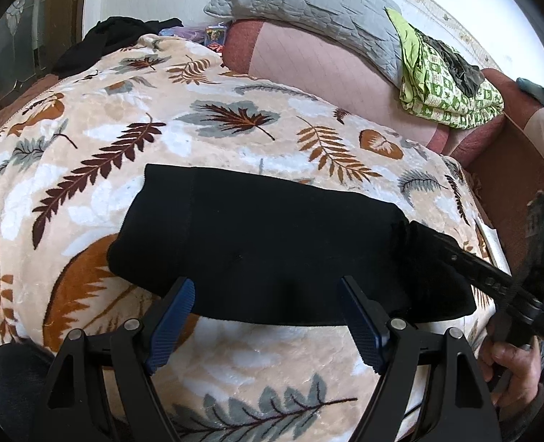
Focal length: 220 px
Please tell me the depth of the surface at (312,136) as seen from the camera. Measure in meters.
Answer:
0.357 m
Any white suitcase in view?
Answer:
no
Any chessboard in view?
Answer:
no
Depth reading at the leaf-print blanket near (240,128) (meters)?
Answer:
0.306 m
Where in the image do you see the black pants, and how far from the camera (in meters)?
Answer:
(276,244), 0.176 m
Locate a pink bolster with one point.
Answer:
(330,78)
